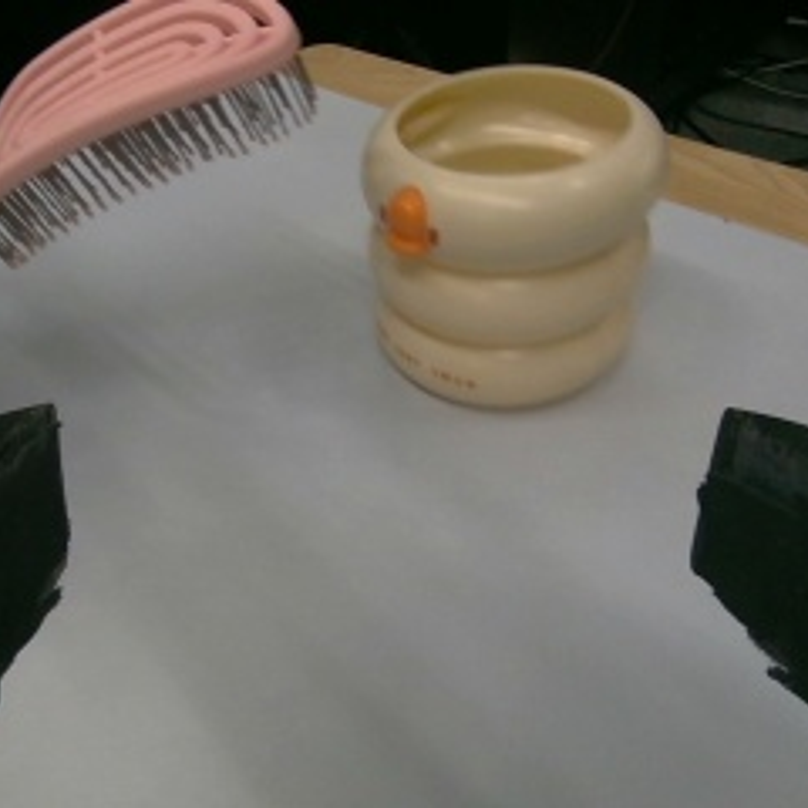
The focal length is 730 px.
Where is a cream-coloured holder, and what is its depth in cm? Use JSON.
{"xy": [516, 156], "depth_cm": 29.2}
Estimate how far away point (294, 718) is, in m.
0.217
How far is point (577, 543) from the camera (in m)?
0.242
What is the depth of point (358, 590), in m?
0.243
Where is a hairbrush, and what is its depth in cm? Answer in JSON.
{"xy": [170, 89], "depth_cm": 19.5}
